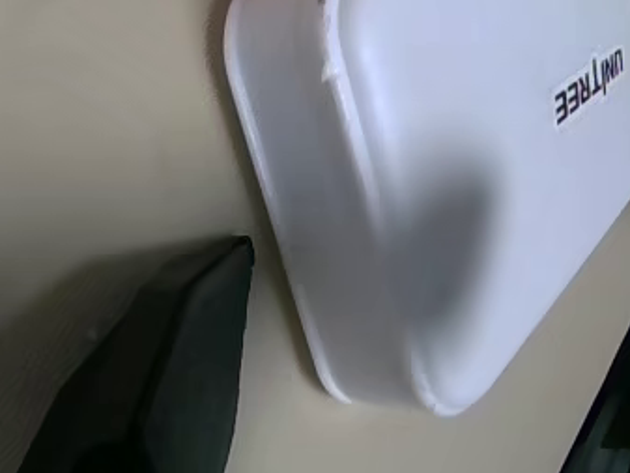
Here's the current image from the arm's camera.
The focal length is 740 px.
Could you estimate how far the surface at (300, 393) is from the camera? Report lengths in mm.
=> 148 mm
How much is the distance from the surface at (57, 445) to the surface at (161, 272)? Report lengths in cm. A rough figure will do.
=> 4 cm
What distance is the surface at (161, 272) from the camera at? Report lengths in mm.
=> 114 mm
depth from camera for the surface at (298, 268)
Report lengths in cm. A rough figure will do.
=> 14 cm
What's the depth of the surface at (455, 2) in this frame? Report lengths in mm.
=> 127 mm
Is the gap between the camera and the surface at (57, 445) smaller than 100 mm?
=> yes
